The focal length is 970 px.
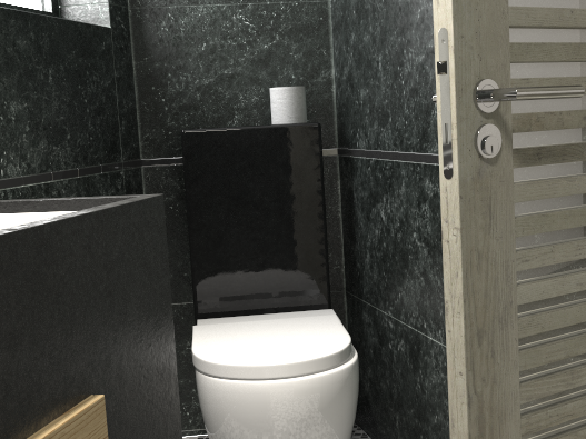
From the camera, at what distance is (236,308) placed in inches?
137

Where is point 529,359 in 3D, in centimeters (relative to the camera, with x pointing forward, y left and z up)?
(187, -46, -27)

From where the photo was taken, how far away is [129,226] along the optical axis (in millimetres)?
1951

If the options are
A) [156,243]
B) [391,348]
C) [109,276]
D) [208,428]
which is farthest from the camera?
[391,348]

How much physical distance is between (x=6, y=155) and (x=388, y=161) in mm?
1173

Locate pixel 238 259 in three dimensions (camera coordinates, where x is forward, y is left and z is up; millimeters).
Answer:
(3472, 192, -143)

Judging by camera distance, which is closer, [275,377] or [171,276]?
[275,377]

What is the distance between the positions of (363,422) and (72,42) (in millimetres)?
1729

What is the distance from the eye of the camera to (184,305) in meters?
3.71

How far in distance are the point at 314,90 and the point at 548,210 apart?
188cm

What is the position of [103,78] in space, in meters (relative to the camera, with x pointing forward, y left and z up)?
(3.36, 0.64, 0.48)

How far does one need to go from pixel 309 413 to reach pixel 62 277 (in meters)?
1.20

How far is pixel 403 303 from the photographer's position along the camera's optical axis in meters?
3.11

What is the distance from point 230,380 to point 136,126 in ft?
4.19

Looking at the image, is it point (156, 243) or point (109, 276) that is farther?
point (156, 243)

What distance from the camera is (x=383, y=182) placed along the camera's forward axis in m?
3.21

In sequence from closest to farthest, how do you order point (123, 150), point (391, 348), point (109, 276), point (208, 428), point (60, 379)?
point (60, 379) → point (109, 276) → point (208, 428) → point (391, 348) → point (123, 150)

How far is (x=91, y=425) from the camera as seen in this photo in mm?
1696

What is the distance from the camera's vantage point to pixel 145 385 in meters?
2.00

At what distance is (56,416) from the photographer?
1.62 meters

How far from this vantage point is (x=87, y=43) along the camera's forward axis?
324 centimetres

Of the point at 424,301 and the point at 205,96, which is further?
the point at 205,96

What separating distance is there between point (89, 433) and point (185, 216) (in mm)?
2032
